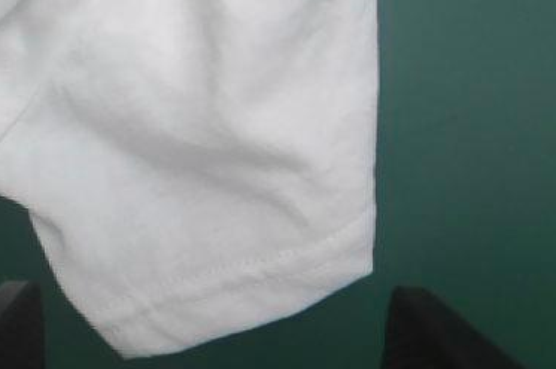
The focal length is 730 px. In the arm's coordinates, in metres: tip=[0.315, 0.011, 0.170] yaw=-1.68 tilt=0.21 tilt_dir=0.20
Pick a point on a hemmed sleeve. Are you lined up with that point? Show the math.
Hemmed sleeve: at (222, 151)
Going straight down, the gripper lands at: (229, 210)
Error right in the image: about -0.002 m
Error up in the image: about 0.017 m
Image right, in the arm's axes = (cos(yaw), sin(yaw)) = (cos(-1.68), sin(-1.68)) = (-0.109, -0.994)
Image up, in the arm's axes = (-sin(yaw), cos(yaw)) = (0.994, -0.109)
Move = error right * image right + error up * image up = -0.002 * (-0.109, -0.994) + 0.017 * (0.994, -0.109) = (0.017, 0.000) m
Goal = tip + move = (0.315, 0.011) + (0.017, 0.000) = (0.332, 0.011) m
Length of the move = sqrt(0.017^2 + 0.000^2) = 0.017 m
Lined up (within 0.02 m)? 0.017 < 0.02, so yes
